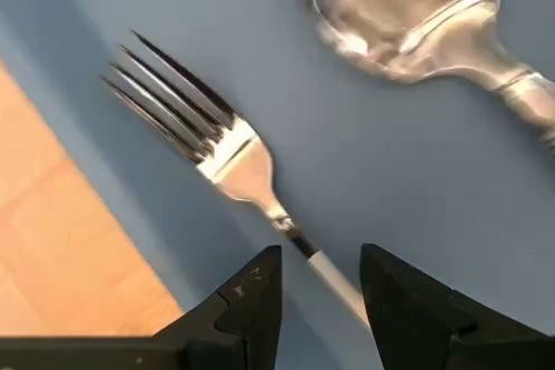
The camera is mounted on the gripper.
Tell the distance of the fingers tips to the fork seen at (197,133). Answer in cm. 5.8
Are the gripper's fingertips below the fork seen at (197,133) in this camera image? yes
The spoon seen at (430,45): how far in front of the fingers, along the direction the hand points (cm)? 1.7
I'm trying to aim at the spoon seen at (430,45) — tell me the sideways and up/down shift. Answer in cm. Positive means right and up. (+3.1, +6.3)
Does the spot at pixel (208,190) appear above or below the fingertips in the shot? above
